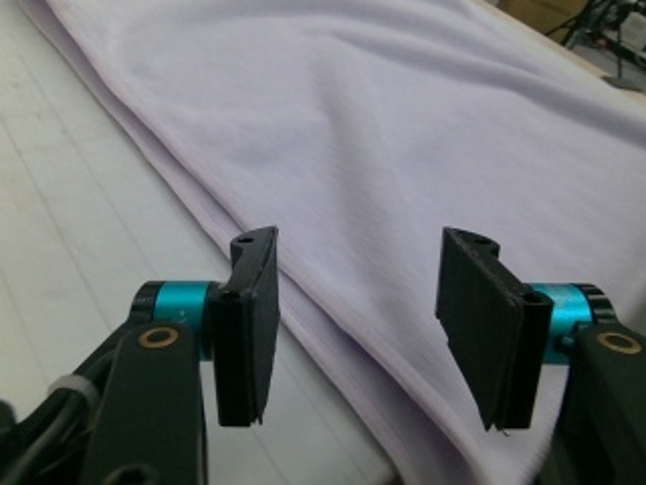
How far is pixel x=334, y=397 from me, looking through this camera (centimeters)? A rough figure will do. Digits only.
14
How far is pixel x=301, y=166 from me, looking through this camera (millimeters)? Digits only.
212
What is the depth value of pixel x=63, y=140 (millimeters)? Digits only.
181
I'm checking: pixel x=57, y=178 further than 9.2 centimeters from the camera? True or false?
true
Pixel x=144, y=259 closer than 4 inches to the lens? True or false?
false
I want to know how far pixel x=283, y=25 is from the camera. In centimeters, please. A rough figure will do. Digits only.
31
